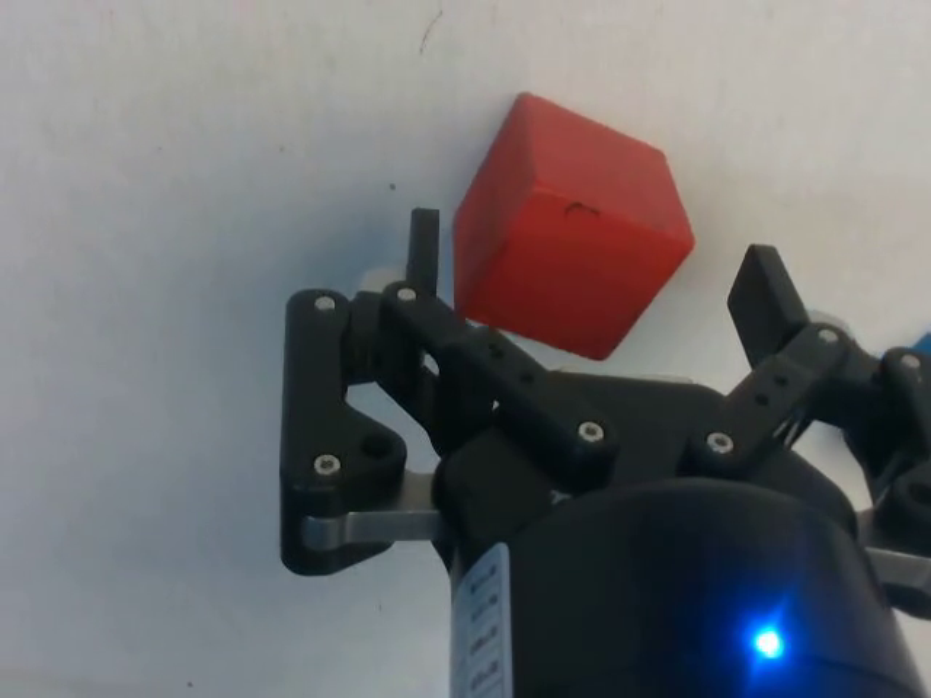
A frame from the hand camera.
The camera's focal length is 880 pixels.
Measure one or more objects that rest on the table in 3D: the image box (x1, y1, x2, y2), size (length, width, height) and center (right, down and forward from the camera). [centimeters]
- red cube: [454, 95, 694, 359], [4.9, 4.8, 5.2], [2.8, -3.8, 26.0] cm

